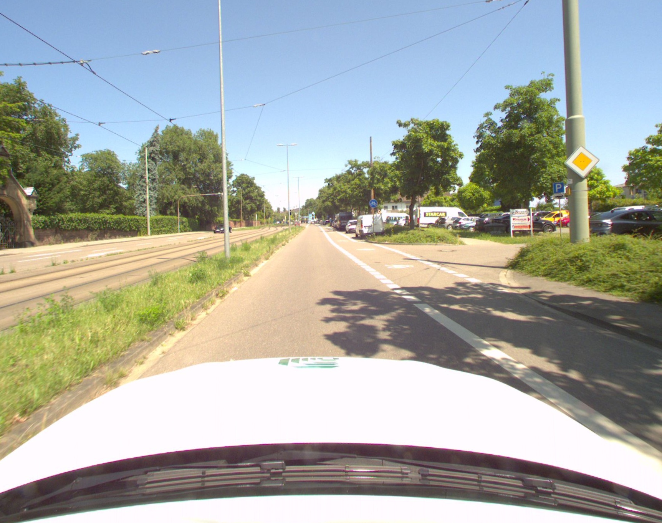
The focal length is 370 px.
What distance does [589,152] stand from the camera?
9576mm

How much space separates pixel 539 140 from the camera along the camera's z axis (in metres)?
21.8

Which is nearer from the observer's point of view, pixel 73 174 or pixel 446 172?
pixel 446 172

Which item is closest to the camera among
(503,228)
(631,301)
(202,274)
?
(631,301)

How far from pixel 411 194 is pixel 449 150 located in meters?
7.22

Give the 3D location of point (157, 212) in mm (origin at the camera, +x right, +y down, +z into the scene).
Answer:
(-26648, -7386, 54739)

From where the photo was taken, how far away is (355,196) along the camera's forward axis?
46559 millimetres

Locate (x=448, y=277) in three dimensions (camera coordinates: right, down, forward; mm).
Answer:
(3109, 364, 10339)

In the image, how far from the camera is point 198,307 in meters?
6.28

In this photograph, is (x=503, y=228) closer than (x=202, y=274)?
No

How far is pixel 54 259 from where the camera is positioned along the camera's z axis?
57.9ft

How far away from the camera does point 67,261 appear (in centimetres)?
1576

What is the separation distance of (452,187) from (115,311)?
22871 millimetres

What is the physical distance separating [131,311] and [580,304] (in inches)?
287

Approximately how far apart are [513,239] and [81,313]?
21874 millimetres

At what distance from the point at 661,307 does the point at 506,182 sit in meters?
20.6

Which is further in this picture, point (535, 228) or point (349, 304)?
point (535, 228)

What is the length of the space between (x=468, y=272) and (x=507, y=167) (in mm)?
15995

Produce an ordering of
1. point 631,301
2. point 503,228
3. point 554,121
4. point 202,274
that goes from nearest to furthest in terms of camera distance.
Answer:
point 631,301 → point 202,274 → point 554,121 → point 503,228

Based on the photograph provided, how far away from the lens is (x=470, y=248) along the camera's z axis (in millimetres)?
18633

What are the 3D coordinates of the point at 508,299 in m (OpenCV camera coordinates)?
(3.35, 0.67, 7.50)

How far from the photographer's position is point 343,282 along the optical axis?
9400 millimetres

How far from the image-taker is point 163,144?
193 feet
